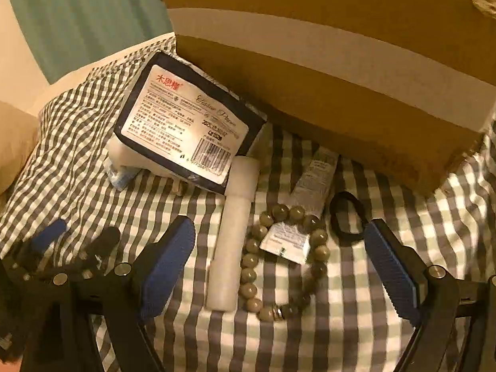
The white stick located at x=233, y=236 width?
around 2.1 cm
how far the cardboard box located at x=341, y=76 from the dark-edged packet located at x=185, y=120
around 13.5 cm
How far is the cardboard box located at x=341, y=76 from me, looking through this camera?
around 13.4 cm
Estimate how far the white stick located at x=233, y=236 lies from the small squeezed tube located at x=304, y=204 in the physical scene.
around 5.9 cm
